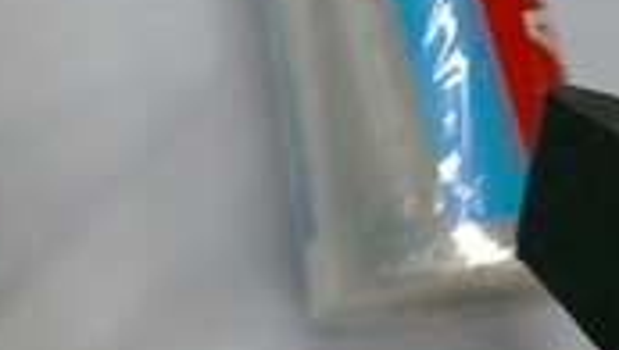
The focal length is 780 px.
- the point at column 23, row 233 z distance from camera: 174 mm
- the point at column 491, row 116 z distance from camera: 143 mm
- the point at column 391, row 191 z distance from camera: 145 mm
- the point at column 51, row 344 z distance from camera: 167 mm
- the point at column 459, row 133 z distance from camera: 142 mm
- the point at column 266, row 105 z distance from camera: 200 mm
